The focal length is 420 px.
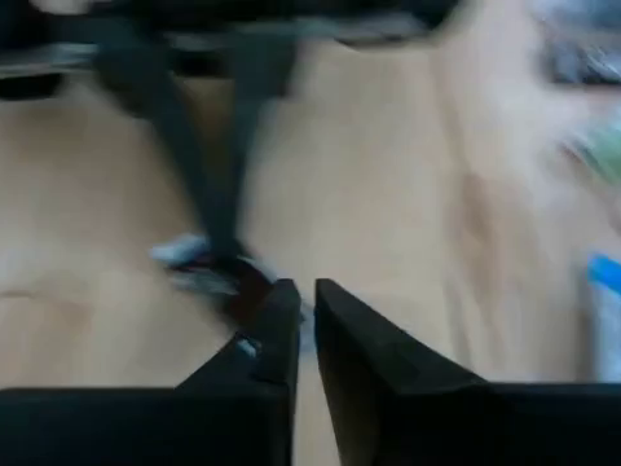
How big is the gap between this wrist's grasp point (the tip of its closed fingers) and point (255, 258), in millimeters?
55

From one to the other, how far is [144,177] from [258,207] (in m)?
0.049

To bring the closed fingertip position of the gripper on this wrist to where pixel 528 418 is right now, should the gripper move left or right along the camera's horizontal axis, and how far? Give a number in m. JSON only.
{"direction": "right", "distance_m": 0.017}

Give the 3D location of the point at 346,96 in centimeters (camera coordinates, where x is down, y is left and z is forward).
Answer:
(-6.7, -1.7, 20.9)

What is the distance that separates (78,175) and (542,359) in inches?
7.55

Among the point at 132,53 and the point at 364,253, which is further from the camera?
the point at 364,253

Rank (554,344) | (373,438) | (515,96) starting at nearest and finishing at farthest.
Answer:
(373,438) < (554,344) < (515,96)

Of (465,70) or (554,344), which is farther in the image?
(465,70)

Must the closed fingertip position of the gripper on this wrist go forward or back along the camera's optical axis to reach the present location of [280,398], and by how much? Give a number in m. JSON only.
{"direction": "back", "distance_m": 0.073}

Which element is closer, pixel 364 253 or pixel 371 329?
pixel 371 329

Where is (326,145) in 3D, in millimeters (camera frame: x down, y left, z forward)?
(-39, -7, 192)

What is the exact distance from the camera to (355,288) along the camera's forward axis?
0.161 meters

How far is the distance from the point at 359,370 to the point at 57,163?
0.506ft

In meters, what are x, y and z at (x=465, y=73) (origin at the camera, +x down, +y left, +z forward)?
(-0.085, -0.082, 0.230)

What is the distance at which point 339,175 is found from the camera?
7.28 inches

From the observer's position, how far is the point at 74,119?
17.6cm

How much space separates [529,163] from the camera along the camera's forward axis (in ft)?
0.674

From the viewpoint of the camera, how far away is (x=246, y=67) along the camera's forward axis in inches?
5.27

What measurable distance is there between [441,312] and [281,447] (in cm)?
13.5

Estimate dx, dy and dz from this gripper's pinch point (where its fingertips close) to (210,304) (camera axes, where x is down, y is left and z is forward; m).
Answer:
(0.008, 0.037, 0.038)

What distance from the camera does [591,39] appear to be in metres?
0.259

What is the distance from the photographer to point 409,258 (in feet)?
0.561

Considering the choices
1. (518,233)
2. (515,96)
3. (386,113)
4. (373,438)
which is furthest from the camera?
(515,96)

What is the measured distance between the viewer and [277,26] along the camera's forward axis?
0.471 feet

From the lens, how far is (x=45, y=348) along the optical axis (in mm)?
132

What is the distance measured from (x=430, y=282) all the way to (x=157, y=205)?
11.1 centimetres

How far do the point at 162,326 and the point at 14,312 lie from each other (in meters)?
0.051
